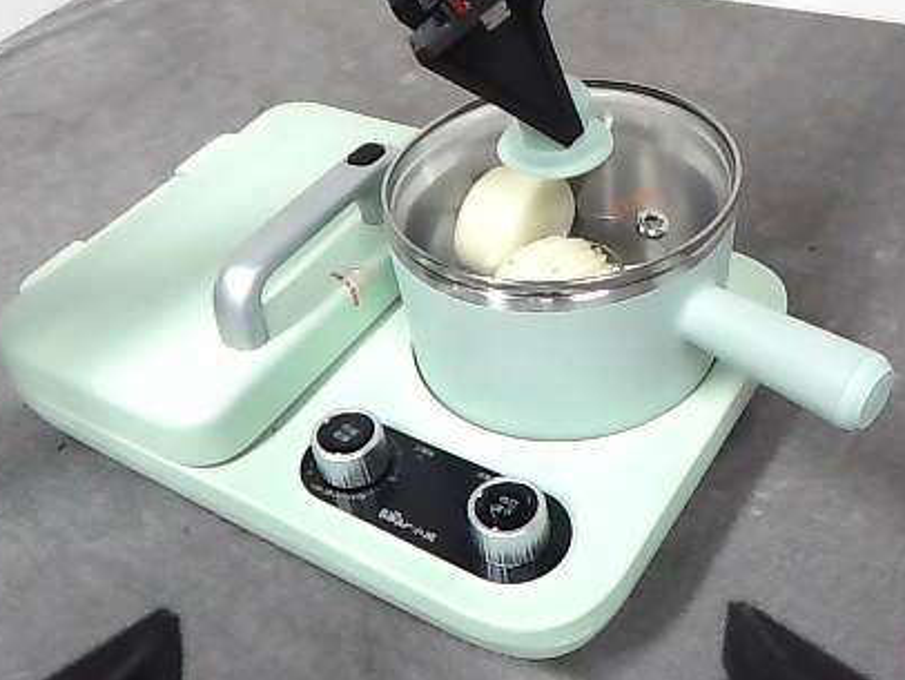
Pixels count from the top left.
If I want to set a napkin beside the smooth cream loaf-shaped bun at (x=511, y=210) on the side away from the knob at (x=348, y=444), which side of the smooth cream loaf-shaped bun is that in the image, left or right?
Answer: Right.
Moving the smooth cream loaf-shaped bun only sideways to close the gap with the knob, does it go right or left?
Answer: Left.
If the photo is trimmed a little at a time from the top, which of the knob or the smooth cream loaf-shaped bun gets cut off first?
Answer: The smooth cream loaf-shaped bun.
